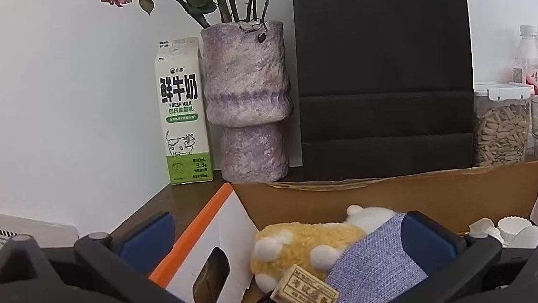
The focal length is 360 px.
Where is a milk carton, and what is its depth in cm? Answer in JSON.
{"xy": [176, 66], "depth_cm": 53.0}
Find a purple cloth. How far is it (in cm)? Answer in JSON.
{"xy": [374, 270], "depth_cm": 19.7}
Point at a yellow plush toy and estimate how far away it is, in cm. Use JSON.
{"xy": [313, 247], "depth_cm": 23.7}
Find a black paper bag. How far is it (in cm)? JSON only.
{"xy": [382, 27], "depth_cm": 47.1}
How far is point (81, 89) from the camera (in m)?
0.663
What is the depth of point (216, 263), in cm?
24.4
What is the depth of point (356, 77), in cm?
48.6
